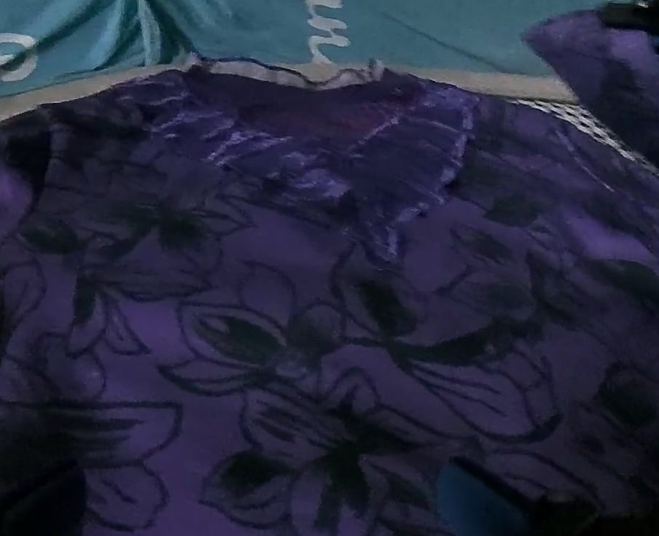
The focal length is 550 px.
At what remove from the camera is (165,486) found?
168mm

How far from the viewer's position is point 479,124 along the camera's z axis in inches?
16.12

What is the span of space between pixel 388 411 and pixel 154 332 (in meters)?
0.101

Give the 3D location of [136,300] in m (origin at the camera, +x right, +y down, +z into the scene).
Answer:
(-0.084, 0.013, 0.228)

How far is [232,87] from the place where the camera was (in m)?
0.377

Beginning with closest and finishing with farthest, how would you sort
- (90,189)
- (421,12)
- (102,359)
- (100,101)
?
(102,359) → (90,189) → (100,101) → (421,12)

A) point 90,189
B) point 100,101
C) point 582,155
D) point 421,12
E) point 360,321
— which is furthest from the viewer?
point 421,12

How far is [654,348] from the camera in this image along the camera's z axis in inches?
10.10

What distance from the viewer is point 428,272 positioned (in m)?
0.274

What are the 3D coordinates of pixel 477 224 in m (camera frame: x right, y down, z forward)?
(0.088, -0.027, 0.314)

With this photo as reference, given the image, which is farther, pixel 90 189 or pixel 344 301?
pixel 90 189

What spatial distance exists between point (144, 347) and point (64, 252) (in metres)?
0.074

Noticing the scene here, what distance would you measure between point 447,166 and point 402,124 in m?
0.054

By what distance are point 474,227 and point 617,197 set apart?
0.449 feet

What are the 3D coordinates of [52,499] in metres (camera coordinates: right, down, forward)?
(-0.060, 0.049, 0.099)

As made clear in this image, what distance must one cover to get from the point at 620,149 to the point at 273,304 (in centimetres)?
41.2

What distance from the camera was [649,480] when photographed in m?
0.193

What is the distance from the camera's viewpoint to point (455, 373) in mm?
225

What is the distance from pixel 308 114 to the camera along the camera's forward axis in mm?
370

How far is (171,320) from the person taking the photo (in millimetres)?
223

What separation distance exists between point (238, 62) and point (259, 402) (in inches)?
10.90

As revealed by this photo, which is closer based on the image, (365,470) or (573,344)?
(365,470)

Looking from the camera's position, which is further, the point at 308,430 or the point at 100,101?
the point at 100,101
